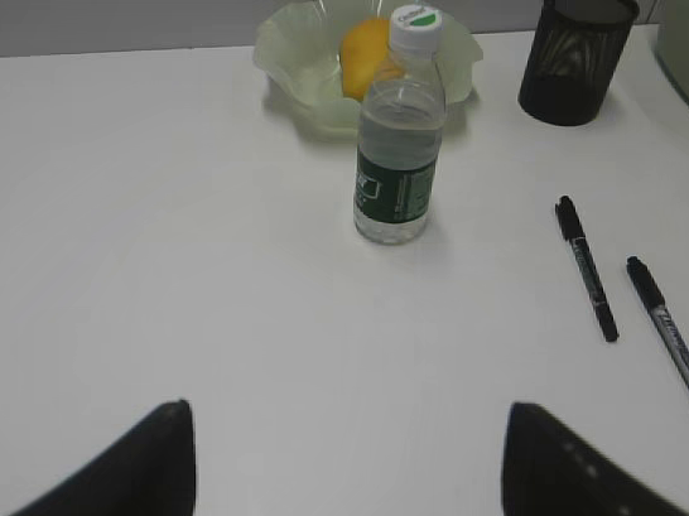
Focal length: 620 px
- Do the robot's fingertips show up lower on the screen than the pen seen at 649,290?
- Yes
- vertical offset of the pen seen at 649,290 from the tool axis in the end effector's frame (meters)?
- 0.094 meters down
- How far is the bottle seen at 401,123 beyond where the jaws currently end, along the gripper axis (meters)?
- 0.317 meters
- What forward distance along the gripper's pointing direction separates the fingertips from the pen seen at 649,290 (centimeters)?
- 32.4 centimeters
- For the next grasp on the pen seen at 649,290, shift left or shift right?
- Right
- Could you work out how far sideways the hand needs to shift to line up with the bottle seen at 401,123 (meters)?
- 0.040 meters to the right
